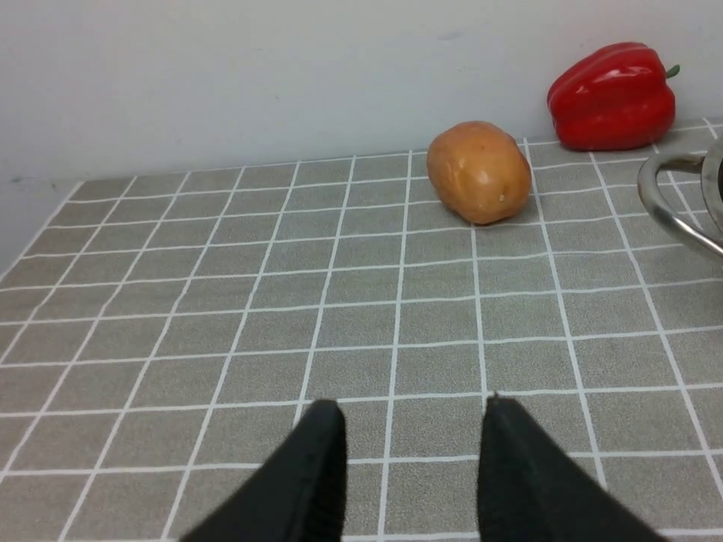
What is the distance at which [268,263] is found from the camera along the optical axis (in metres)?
0.440

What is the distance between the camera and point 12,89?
1.768 feet

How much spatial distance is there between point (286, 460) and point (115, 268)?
39.9 cm

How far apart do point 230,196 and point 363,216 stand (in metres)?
0.113

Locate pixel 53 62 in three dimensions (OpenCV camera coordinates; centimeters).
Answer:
(-22.8, -15.6, 52.4)

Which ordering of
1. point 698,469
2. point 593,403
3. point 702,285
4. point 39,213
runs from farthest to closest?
point 39,213 → point 702,285 → point 593,403 → point 698,469

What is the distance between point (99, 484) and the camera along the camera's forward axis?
1.028 ft

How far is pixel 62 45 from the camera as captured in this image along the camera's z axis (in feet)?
1.693

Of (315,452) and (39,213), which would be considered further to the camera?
(39,213)

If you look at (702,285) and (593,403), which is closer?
(593,403)

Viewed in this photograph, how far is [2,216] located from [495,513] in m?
0.614

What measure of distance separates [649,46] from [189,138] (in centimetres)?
36.1

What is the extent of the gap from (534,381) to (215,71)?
1.129 feet

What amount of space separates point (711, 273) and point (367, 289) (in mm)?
193

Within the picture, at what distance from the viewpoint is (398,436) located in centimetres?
30.9

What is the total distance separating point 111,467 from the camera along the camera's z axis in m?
0.320

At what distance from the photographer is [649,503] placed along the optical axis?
265mm

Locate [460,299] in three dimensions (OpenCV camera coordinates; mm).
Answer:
(56, 16, 382)

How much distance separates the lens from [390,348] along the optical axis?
358 mm

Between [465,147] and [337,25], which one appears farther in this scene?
[337,25]

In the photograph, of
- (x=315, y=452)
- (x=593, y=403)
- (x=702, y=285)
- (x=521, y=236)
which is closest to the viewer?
(x=315, y=452)

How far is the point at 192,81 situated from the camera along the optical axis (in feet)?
1.736

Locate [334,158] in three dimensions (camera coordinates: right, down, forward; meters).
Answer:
(-0.022, -0.093, 0.561)
